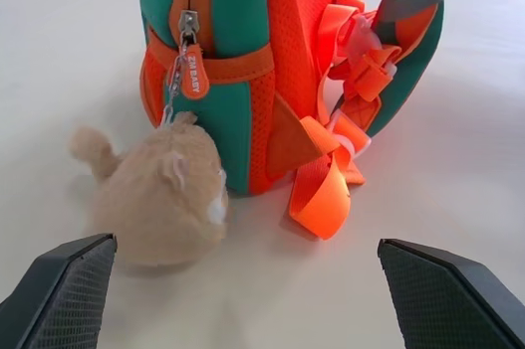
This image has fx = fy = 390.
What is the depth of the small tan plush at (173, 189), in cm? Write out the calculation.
True span: about 6.4 cm
Opposite edges: (94, 201), (225, 182)
Span in the image = sqrt((225 - 94)^2 + (201 - 182)^2) = 132 px
Distance from the camera = focal length * true span / span in the image = 390 * 6.4 / 132 = 18.9 cm
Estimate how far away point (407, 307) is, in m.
0.091
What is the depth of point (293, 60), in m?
0.193
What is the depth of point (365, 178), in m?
0.262
